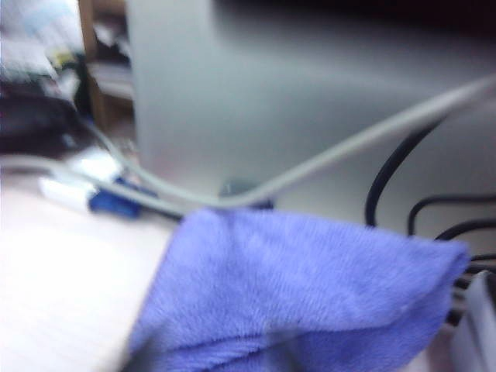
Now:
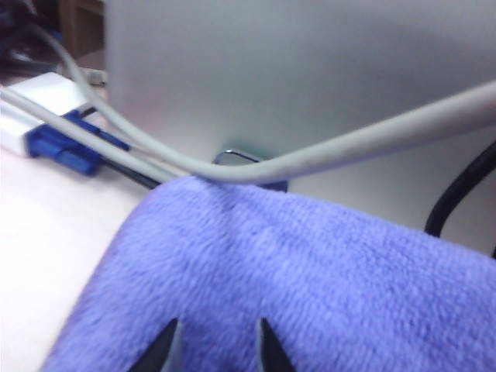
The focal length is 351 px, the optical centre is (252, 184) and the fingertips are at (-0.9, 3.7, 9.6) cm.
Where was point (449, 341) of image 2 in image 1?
[368, 281]
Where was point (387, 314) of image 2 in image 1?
[331, 272]
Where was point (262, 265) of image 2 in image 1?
[255, 254]
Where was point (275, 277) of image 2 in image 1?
[263, 260]
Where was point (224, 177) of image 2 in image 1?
[226, 205]
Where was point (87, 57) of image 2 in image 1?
[114, 131]
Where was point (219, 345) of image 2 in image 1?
[236, 303]
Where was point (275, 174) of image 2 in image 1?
[259, 197]
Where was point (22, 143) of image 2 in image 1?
[86, 204]
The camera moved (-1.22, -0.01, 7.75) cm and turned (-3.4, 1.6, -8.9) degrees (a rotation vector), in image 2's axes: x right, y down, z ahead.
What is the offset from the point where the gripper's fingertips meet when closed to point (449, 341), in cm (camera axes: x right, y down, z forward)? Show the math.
In image 1: (368, 281)
Lens distortion: small
Corrected for the turn = (368, 281) rotated by (3.4, -1.6, 8.9) degrees = (341, 274)
Disparity in x = 341 − 449 = -108 px
Pixels from centre = 341 − 252 = 89 px
Depth = (focal length × move right − pixels from centre × move ahead) / disparity = (351 × (-1.22) − 89 × 7.75) / (-108) = (-428.22 − 689.75) / (-108) = -1117.97 / (-108) = 10.4 cm
Right of the camera = (x − centre x) × depth / focal length = (449 − 252) × 10.4 / 351 = 5.8 cm
Down from the camera = (y − centre y) × depth / focal length = (341 − 184) × 10.4 / 351 = 4.7 cm
Offset = (right, down, depth) − fingertips = (5.8, 4.7, 10.4) − (-0.9, 3.7, 9.6) = (6.7, 1.0, 0.8) cm
Between the fingers? no
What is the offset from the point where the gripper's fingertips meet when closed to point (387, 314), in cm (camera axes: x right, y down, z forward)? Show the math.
In image 1: (331, 272)
Lens distortion: small
Corrected for the turn = (331, 272) rotated by (3.4, -1.6, 8.9) degrees = (307, 260)
Disparity in x = 307 − 387 = -80 px
Pixels from centre = 307 − 252 = 55 px
Depth = (focal length × move right − pixels from centre × move ahead) / disparity = (351 × (-1.22) − 55 × 7.75) / (-80) = (-428.22 − 426.25) / (-80) = -854.47 / (-80) = 10.7 cm
Right of the camera = (x − centre x) × depth / focal length = (387 − 252) × 10.7 / 351 = 4.1 cm
Down from the camera = (y − centre y) × depth / focal length = (314 − 184) × 10.7 / 351 = 4.0 cm
Offset = (right, down, depth) − fingertips = (4.1, 4.0, 10.7) − (-0.9, 3.7, 9.6) = (5.0, 0.3, 1.1) cm
Between the fingers? maybe
